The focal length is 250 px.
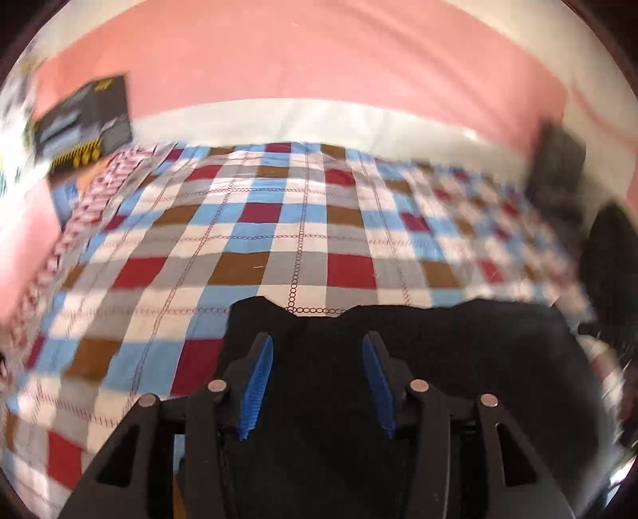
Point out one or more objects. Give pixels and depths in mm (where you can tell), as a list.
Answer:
- checked bedspread [295,239]: 384 mm
- pink wall [319,60]
- dark box [83,123]
- large black garment [438,359]

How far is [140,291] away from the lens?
267mm

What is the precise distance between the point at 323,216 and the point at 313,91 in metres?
0.423

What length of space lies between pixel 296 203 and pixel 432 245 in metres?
0.271

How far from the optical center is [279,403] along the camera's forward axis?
6.82 inches

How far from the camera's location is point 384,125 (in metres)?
0.626

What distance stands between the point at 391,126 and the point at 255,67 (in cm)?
44.0

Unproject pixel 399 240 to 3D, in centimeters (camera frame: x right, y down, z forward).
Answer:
(15.0, -5.9, 41.6)

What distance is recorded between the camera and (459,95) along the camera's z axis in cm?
52.1

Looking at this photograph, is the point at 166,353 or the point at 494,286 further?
the point at 494,286

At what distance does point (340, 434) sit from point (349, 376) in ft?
0.167

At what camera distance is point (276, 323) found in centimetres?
22.7

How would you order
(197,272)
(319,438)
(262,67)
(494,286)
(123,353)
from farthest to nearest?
(262,67) > (494,286) > (197,272) > (123,353) > (319,438)

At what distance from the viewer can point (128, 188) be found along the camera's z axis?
42.2 centimetres

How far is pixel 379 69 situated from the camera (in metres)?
0.493

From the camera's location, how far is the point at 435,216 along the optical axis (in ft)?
1.633

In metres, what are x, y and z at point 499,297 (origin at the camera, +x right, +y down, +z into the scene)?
(0.329, 0.042, 0.345)

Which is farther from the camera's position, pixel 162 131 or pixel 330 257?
pixel 162 131
